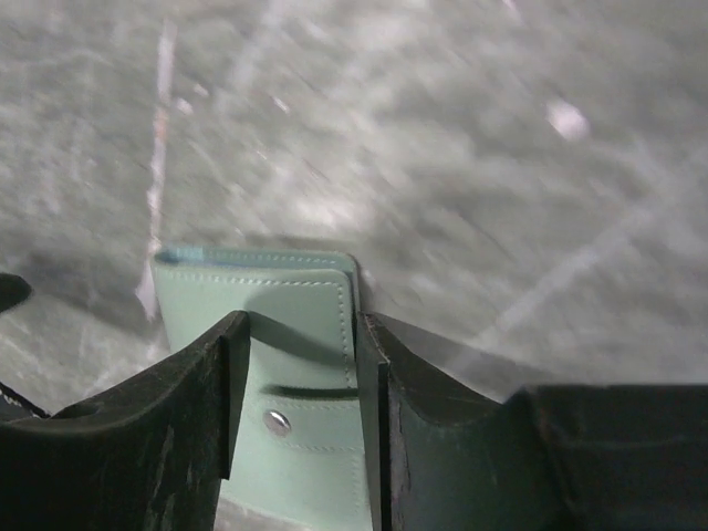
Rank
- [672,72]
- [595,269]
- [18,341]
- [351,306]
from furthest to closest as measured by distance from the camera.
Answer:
[18,341], [351,306], [595,269], [672,72]

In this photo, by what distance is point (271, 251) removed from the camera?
0.160m

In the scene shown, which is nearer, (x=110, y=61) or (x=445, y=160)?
(x=445, y=160)

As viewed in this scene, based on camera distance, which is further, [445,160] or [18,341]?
[18,341]

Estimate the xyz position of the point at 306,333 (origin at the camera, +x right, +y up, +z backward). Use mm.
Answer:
(-15, -21, -149)

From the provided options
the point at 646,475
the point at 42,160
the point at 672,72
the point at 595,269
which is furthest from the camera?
the point at 42,160

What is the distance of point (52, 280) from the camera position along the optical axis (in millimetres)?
212

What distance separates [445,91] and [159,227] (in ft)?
0.371

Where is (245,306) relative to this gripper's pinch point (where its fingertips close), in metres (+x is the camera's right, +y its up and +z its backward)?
(-0.019, 0.005, -0.005)

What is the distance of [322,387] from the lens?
15.3 centimetres

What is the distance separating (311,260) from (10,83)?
0.141 m

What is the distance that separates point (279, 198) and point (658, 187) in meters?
0.100

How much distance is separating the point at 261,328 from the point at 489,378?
7.2cm

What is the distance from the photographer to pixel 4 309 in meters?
0.188

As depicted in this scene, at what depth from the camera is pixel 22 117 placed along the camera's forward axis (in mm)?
181

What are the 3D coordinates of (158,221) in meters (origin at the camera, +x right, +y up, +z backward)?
(-0.073, 0.016, -0.174)

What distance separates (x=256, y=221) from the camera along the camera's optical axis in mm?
158

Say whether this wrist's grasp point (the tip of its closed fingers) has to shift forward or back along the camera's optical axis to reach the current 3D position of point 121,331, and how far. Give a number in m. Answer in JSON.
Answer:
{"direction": "forward", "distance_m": 0.057}

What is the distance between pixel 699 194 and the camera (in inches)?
4.38

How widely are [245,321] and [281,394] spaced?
0.030m

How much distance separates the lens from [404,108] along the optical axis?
0.127 m

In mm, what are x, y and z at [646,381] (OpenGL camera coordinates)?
(76, -30, -130)

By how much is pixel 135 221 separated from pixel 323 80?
0.095 metres

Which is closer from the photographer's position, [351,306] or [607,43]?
[607,43]

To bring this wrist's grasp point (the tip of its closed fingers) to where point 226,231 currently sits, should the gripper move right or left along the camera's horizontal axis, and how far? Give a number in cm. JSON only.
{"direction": "left", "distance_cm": 2.8}

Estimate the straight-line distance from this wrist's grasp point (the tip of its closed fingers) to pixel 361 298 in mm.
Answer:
20

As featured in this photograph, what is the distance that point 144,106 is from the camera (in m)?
0.157
